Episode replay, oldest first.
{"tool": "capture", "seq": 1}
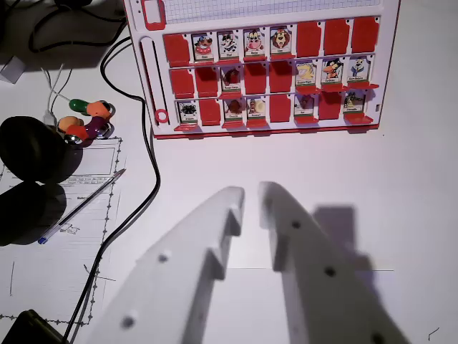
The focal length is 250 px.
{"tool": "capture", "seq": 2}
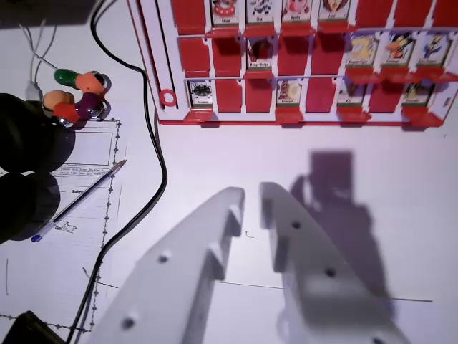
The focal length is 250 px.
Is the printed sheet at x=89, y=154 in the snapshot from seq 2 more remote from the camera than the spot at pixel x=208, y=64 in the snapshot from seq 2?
yes
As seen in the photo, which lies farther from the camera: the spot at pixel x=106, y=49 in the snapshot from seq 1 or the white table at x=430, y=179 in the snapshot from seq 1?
It's the spot at pixel x=106, y=49 in the snapshot from seq 1.
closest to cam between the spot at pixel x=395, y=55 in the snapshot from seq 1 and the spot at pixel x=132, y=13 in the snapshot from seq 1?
The spot at pixel x=132, y=13 in the snapshot from seq 1 is closer to the camera.
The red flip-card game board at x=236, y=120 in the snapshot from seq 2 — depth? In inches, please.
11.0 inches or so.
